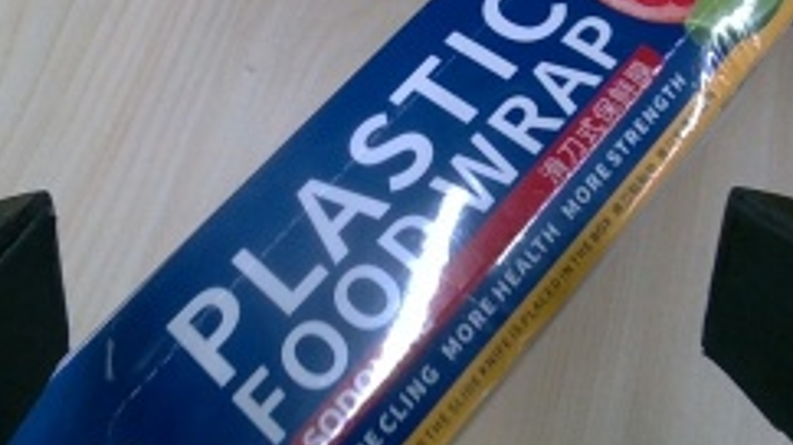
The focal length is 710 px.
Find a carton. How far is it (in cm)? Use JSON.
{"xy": [244, 420], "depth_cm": 10.3}
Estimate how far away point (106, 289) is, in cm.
22.5
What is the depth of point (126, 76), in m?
0.250
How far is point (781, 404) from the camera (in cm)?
8.1
